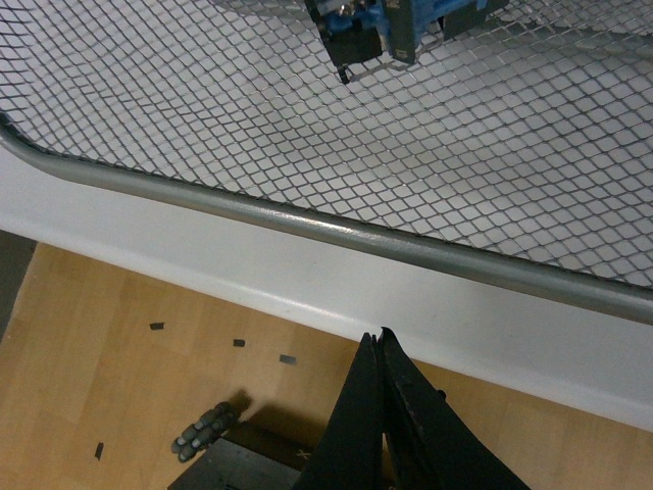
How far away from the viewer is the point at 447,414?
7.1 centimetres

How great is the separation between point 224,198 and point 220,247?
0.084 metres

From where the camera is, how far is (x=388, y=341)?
0.305ft

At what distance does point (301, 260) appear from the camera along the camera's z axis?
193mm

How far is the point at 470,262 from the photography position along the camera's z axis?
0.335 ft

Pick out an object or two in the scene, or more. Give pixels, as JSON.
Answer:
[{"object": "button", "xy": [366, 25]}]

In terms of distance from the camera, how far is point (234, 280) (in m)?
0.201

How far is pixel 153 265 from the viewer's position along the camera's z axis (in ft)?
0.701

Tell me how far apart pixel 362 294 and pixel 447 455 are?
123 millimetres

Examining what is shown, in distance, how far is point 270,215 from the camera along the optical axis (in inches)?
4.73

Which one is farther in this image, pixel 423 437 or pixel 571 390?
pixel 571 390

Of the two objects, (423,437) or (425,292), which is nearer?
(423,437)

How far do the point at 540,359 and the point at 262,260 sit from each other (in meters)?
0.129

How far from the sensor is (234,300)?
0.202 m

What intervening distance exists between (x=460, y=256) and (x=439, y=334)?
0.081 metres

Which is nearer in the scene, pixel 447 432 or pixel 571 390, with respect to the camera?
pixel 447 432

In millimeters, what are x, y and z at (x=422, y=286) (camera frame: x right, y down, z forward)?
(42, 16, 178)

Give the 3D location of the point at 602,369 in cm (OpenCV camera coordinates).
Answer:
(10.9, 4.7, 15.9)
